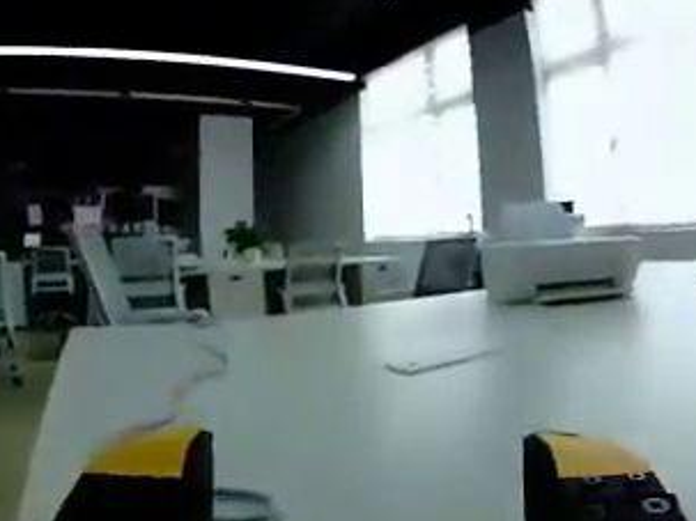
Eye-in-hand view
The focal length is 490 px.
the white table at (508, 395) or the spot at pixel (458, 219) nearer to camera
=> the white table at (508, 395)
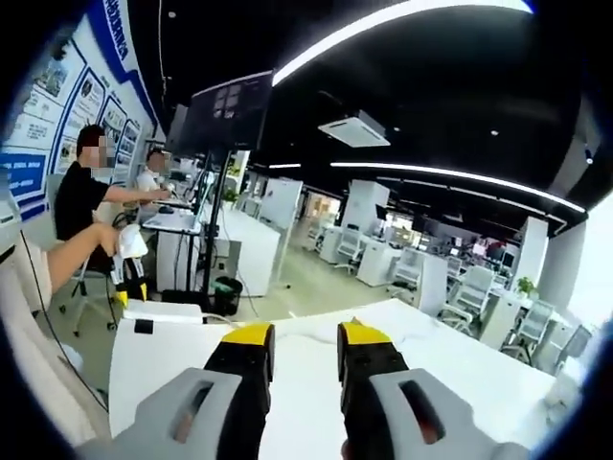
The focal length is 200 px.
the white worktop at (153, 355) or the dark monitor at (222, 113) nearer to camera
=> the white worktop
